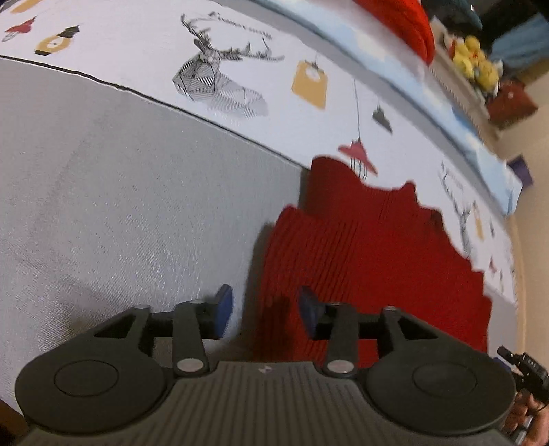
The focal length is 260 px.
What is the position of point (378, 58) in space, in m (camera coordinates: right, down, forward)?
(0.299, -0.465, 0.530)

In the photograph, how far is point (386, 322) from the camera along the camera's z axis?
0.084 meters

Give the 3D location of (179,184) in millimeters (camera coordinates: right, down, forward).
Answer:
(-77, -40, 213)

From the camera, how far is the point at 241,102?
0.276 meters

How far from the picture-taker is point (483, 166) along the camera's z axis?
70.1cm

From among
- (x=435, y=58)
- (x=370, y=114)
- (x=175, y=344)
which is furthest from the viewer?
(x=435, y=58)

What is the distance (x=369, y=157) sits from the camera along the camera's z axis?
35.5 centimetres

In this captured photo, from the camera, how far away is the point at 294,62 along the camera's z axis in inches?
14.03

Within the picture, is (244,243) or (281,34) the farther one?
(281,34)

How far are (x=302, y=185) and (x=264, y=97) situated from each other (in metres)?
0.129

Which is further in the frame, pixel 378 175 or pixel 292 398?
pixel 378 175

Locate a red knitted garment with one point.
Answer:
(360, 260)

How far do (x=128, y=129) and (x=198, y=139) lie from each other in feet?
0.234

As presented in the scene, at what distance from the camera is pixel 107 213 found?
17.7cm

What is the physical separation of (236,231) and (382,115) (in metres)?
0.397

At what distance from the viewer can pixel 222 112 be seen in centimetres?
25.9

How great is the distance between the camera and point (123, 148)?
198 millimetres

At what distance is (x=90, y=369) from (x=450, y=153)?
2.689 ft

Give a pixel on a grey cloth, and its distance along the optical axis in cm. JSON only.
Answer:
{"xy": [120, 213], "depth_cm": 18.3}
